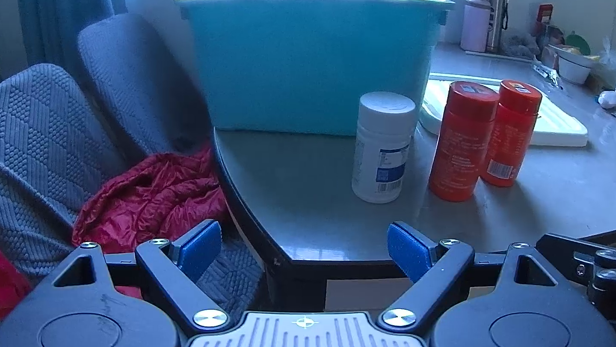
Suppose the red cloth at pixel (152,195) gets flicked horizontally so it crosses the whole picture before leaving. Does it go left or right? -> right
If the camera swivels sideways, in which direction, left or right, is the red cloth at pixel (152,195) lost before it is ever centred? -> right
